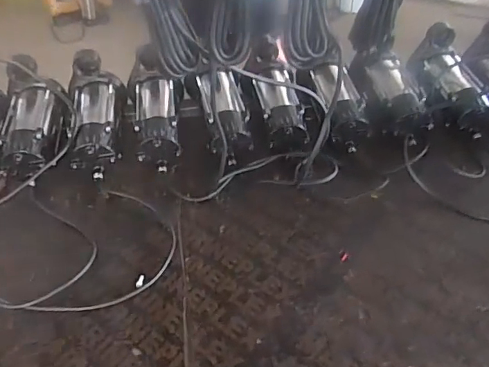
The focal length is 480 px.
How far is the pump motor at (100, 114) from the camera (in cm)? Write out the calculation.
Edge pixels: (95, 50), (95, 180)
Actual size ≈ 26.9 cm
Size in the image = 180 - 50 = 130 px
Depth = focal length · actual size / size in the image = 480 · 26.9 / 130 = 99.3 cm
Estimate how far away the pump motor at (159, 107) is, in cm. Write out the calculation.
Edge pixels: (152, 45), (152, 163)
Actual size ≈ 25.2 cm
Size in the image = 163 - 45 = 118 px
Depth = focal length · actual size / size in the image = 480 · 25.2 / 118 = 102.5 cm
